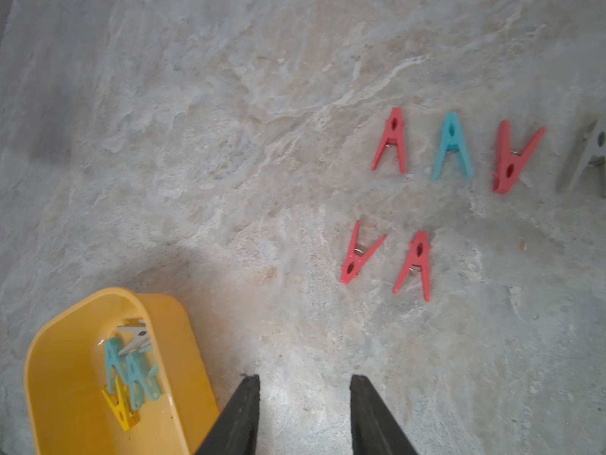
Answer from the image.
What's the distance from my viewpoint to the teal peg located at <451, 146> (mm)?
224 mm

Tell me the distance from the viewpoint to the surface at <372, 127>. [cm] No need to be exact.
25 cm

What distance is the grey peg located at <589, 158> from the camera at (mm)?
195 mm

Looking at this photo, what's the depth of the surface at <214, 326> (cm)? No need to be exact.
27 cm

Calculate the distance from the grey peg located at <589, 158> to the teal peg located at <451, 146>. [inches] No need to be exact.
4 in

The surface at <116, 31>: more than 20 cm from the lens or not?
yes

